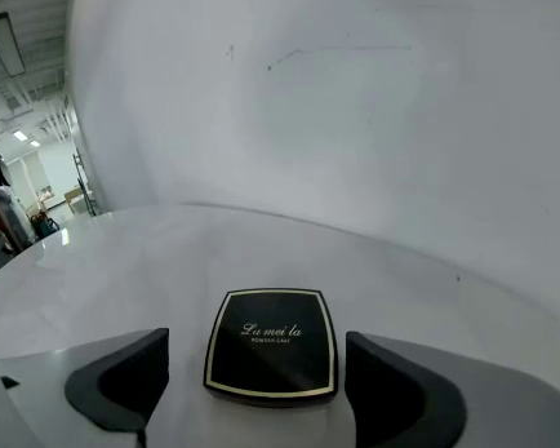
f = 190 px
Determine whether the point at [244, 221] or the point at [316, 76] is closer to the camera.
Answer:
the point at [316, 76]
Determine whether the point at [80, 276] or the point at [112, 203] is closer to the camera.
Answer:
the point at [80, 276]
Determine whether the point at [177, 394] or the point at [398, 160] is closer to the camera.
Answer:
the point at [177, 394]
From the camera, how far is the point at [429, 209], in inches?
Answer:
6.2 inches
